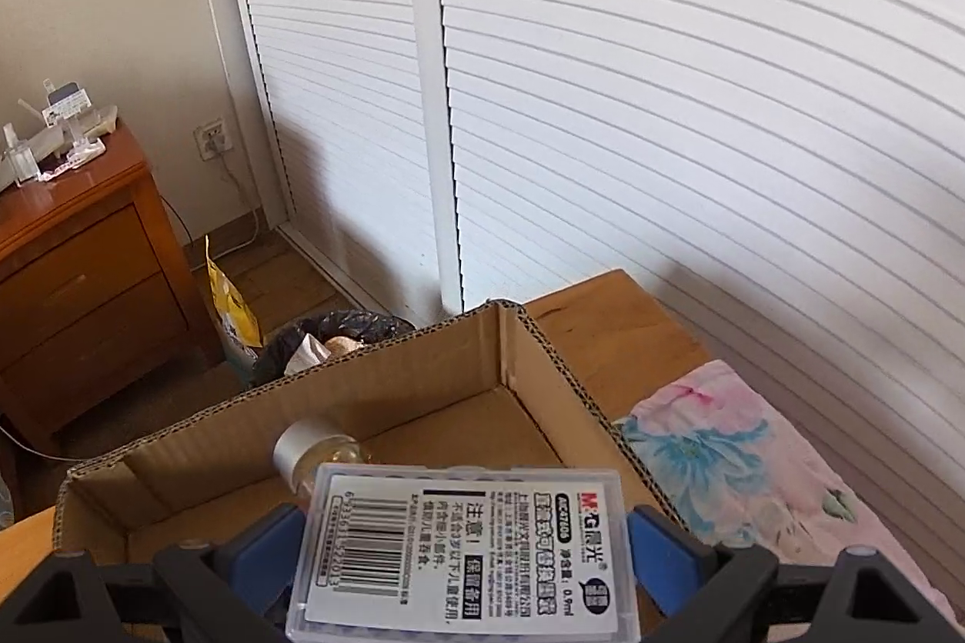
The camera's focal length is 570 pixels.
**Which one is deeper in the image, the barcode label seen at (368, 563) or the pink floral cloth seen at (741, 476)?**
the pink floral cloth

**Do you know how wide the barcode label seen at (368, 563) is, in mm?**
17 millimetres

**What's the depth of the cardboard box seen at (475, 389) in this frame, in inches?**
13 inches

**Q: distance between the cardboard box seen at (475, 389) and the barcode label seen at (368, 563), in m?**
0.19 metres

